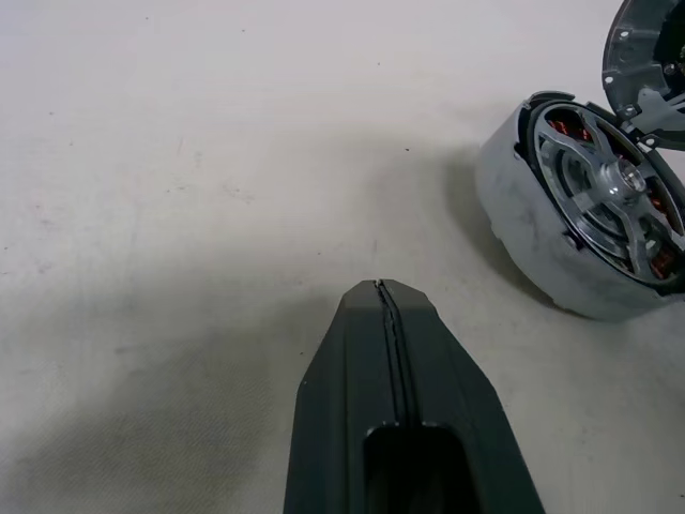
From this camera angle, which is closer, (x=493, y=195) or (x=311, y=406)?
(x=311, y=406)

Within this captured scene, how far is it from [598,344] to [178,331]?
0.121 metres

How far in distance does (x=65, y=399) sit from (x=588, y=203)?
14.5cm

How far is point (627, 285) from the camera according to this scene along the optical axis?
0.119 m

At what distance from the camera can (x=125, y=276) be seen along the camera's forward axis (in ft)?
0.349

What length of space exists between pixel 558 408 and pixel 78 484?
11.2cm

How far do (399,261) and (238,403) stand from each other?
0.061 metres

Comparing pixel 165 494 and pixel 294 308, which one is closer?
pixel 165 494

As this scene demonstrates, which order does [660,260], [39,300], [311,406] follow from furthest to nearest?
[660,260] → [39,300] → [311,406]

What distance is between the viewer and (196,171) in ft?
0.450

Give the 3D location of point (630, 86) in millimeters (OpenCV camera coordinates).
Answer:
(102, -61, 148)

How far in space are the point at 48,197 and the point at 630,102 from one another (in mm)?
191

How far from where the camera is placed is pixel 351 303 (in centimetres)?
7.9

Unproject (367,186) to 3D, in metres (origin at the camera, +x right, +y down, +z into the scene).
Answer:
(0.008, -0.024, 0.142)

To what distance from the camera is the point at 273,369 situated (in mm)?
99

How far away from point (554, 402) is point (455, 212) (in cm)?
6.7

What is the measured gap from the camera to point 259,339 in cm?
10.2

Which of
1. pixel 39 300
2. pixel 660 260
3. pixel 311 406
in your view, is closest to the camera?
pixel 311 406

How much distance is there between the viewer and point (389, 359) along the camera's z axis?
67 mm

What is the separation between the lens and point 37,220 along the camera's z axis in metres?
0.110

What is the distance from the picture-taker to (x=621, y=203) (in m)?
0.133

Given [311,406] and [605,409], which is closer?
[311,406]

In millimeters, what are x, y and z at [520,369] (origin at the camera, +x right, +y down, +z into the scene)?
(49, 31, 116)
